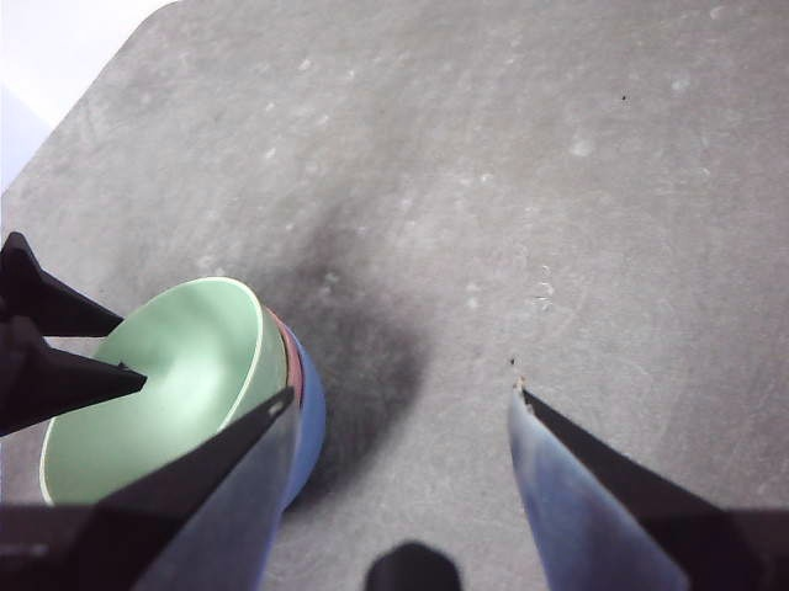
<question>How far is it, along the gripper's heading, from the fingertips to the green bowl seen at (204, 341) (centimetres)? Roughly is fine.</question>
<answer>Roughly 22 cm</answer>
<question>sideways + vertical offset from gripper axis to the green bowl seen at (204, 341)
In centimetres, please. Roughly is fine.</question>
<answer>Left: 13 cm and down: 9 cm</answer>
